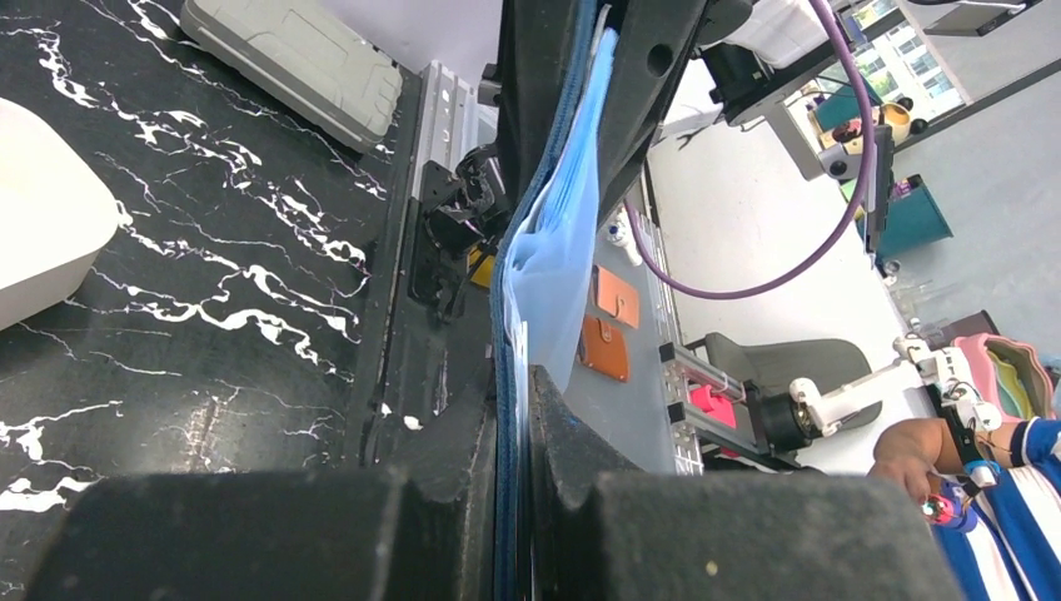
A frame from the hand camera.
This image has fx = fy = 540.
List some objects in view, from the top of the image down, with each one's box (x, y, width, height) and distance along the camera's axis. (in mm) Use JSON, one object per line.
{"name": "gray plastic case", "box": [180, 0, 223, 153], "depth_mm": 519}
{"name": "white plastic box", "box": [0, 99, 119, 230], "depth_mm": 330}
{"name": "teal bin", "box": [877, 184, 76, 78], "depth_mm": 2284}
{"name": "brown leather wallet", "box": [578, 316, 51, 66], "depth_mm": 765}
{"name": "gray chair", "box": [686, 333, 196, 96], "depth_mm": 2042}
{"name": "pink plastic object", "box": [689, 387, 49, 70], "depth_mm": 978}

